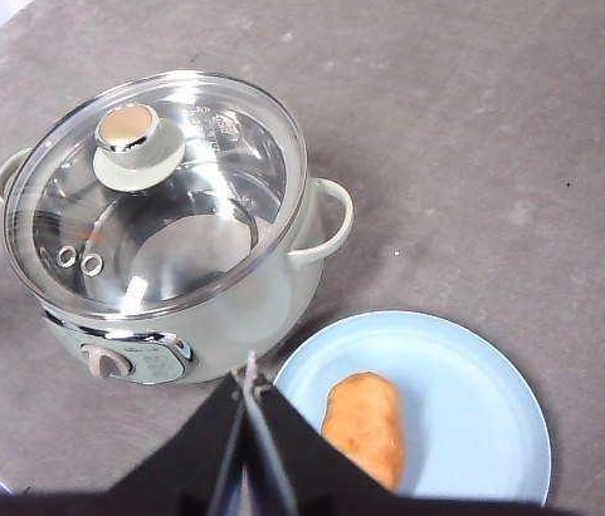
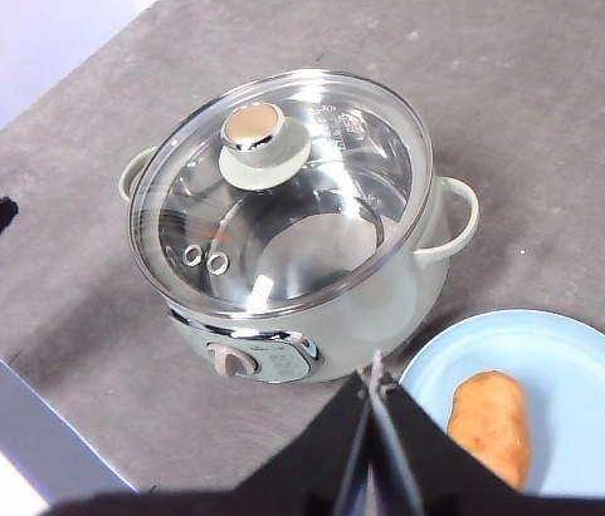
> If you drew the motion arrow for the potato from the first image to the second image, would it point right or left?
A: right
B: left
A: right
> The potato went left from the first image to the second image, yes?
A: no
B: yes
A: no
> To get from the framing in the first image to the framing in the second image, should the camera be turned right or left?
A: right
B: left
B: left
